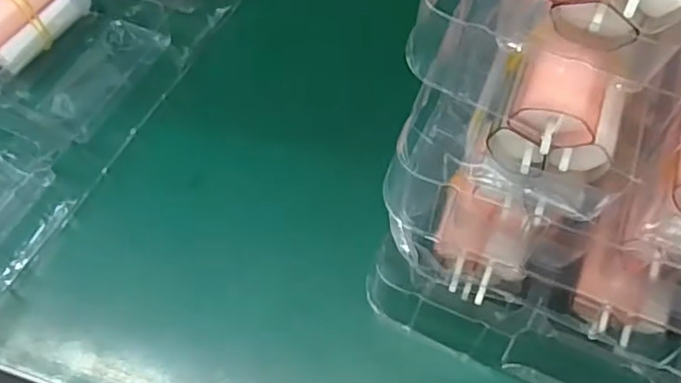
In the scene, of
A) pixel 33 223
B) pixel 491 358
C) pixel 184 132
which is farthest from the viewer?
pixel 184 132

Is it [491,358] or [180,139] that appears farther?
[180,139]

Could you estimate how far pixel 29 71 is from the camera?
0.311 metres

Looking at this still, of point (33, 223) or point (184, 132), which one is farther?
point (184, 132)

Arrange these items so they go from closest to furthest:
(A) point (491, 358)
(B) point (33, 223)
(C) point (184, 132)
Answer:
(A) point (491, 358) → (B) point (33, 223) → (C) point (184, 132)

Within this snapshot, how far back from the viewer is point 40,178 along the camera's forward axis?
276 mm

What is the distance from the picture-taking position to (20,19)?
298 mm

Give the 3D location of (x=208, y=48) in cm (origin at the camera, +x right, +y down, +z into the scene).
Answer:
(-7.4, -8.0, 32.1)

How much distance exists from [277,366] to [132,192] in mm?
106

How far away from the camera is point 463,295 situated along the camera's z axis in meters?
0.226

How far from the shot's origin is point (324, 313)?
0.885ft

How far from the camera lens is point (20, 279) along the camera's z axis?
0.256 metres

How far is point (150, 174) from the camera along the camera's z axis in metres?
0.284

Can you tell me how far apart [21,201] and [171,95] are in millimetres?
88

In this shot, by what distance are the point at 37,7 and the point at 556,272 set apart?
0.281 meters

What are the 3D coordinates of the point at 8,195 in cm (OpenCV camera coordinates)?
(-15.5, 0.2, 27.1)

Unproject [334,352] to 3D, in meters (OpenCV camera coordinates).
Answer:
(-0.003, 0.070, 0.266)

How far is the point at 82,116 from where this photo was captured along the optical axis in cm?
29.3

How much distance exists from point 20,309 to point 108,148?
0.083 meters

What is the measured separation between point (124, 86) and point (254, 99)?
0.069m

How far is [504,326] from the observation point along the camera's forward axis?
224 millimetres
